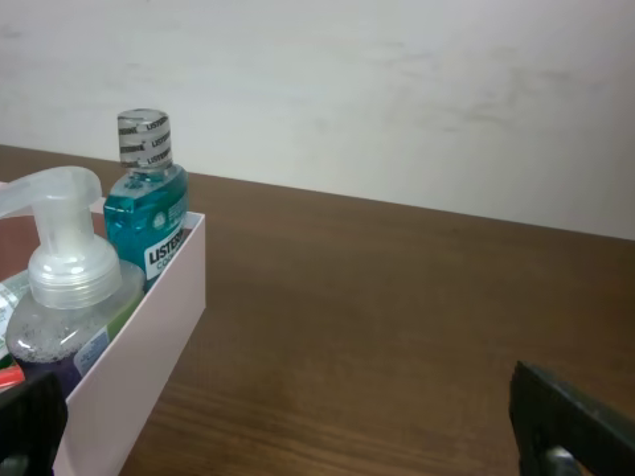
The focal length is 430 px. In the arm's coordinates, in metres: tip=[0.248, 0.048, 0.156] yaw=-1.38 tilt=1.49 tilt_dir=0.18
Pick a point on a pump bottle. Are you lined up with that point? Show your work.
Pump bottle: at (62, 286)
Spot straight below the gripper: below the picture
Gap right in the picture ≈ -0.093 m
Gap up in the picture ≈ 0.097 m
Picture right, in the arm's axes = (cos(yaw), sin(yaw)) = (cos(-1.38), sin(-1.38)) = (0.190, -0.982)
Picture up, in the arm's axes = (-sin(yaw), cos(yaw)) = (0.982, 0.190)
Move = gap right × picture right + gap up × picture up = -0.093 × (0.190, -0.982) + 0.097 × (0.982, 0.190) = (0.078, 0.110) m
Goal = tip + move = (0.248, 0.048) + (0.078, 0.110) = (0.326, 0.158) m
Length of the move = √(0.078² + 0.110²) = 0.135 m
Lined up (within 0.02 m)? 0.135 ≥ 0.02, so no
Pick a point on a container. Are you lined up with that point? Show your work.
Container: at (162, 311)
Spot straight below the gripper: below the picture
Gap right in the picture ≈ -0.059 m
Gap up in the picture ≈ 0.144 m
Picture right, in the arm's axes = (cos(yaw), sin(yaw)) = (cos(-1.38), sin(-1.38)) = (0.190, -0.982)
Picture up, in the arm's axes = (-sin(yaw), cos(yaw)) = (0.982, 0.190)
Move = gap right × picture right + gap up × picture up = -0.059 × (0.190, -0.982) + 0.144 × (0.982, 0.190) = (0.130, 0.085) m
Goal = tip + move = (0.248, 0.048) + (0.130, 0.085) = (0.378, 0.133) m
Length of the move = √(0.130² + 0.085²) = 0.155 m
Lined up (within 0.02 m)? 0.155 ≥ 0.02, so no
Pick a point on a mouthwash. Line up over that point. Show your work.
Mouthwash: at (144, 210)
Spot straight below the gripper: below the picture
Gap right in the picture ≈ -0.074 m
Gap up in the picture ≈ 0.173 m
Picture right, in the arm's axes = (cos(yaw), sin(yaw)) = (cos(-1.38), sin(-1.38)) = (0.190, -0.982)
Picture up, in the arm's axes = (-sin(yaw), cos(yaw)) = (0.982, 0.190)
Move = gap right × picture right + gap up × picture up = -0.074 × (0.190, -0.982) + 0.173 × (0.982, 0.190) = (0.156, 0.106) m
Goal = tip + move = (0.248, 0.048) + (0.156, 0.106) = (0.404, 0.154) m
Length of the move = √(0.156² + 0.106²) = 0.189 m
Lined up to begin with (within 0.02 m)? 0.189 ≥ 0.02, so no
